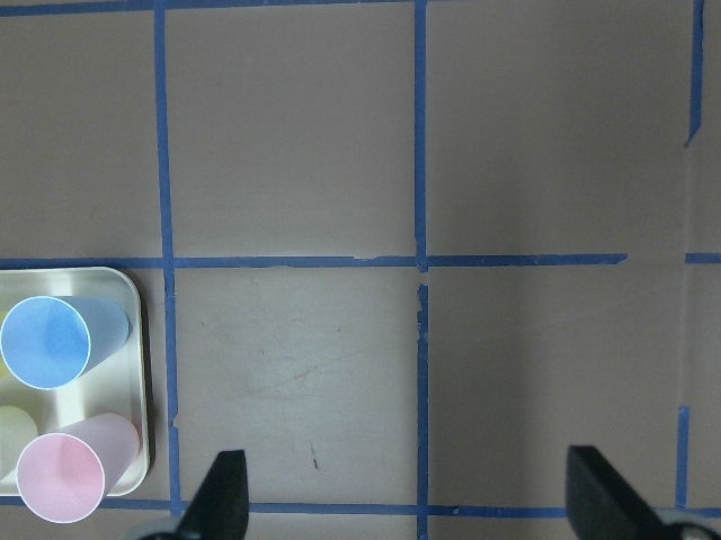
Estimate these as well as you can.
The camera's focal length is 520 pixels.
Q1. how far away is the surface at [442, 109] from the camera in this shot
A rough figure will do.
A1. 469 millimetres.

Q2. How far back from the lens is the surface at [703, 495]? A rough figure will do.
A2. 482 millimetres.

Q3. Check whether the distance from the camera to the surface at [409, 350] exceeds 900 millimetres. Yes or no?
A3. No.

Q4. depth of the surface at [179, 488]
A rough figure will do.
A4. 507 millimetres.

